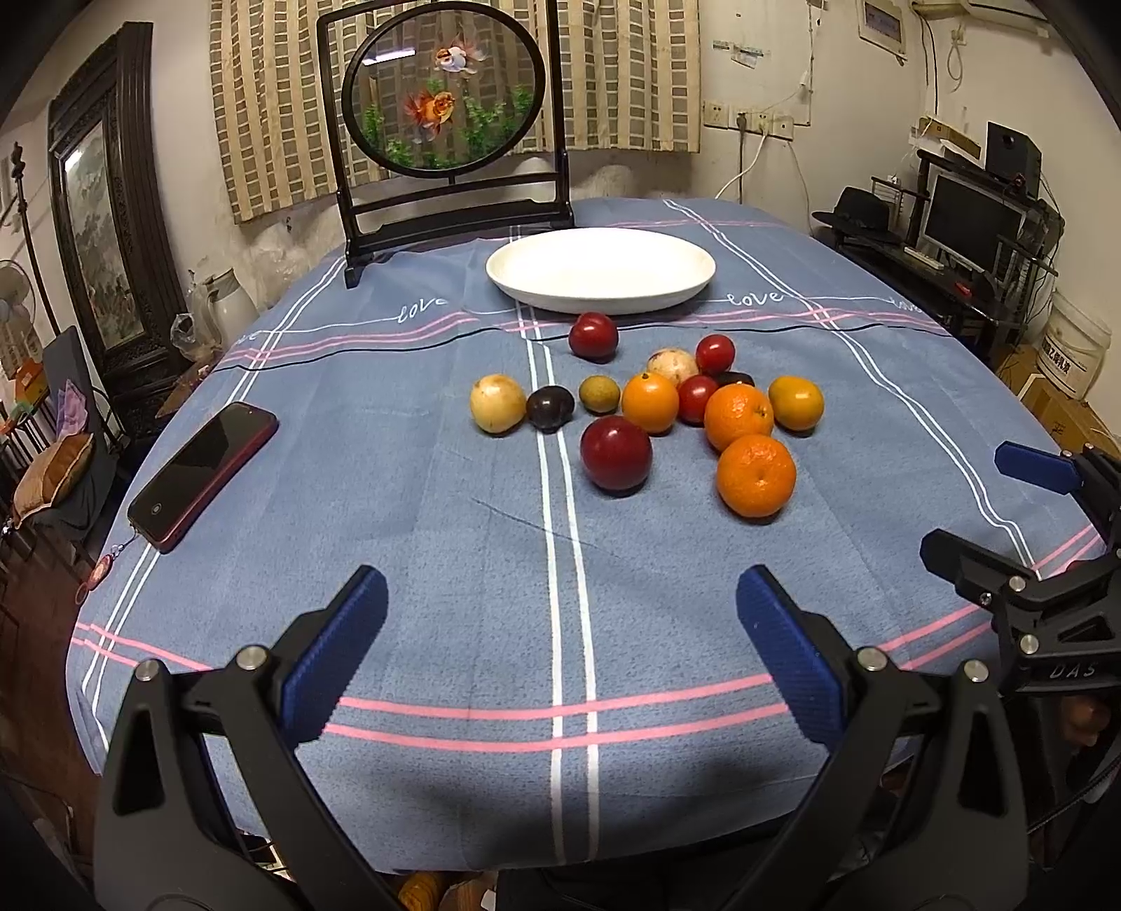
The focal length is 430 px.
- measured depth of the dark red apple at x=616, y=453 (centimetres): 22
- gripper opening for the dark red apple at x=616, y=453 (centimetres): 4
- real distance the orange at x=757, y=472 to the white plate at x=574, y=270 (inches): 14
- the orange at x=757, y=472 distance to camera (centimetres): 20
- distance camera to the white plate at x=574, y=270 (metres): 0.48
